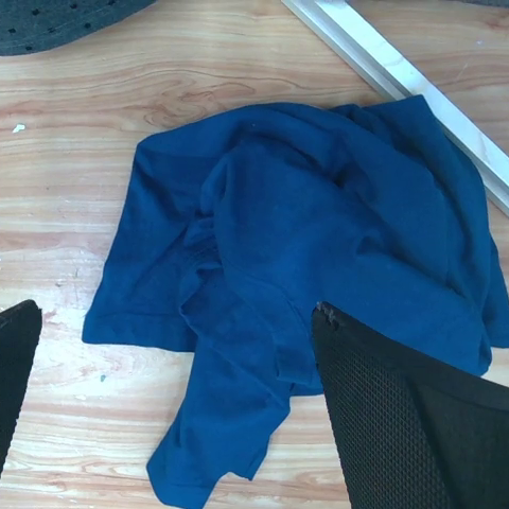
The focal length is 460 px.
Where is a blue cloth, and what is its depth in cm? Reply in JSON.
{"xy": [300, 206], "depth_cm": 26.8}
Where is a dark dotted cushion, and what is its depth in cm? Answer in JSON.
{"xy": [13, 27], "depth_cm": 27.0}
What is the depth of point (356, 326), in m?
0.118
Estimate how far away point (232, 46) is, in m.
0.327
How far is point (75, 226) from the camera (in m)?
0.355
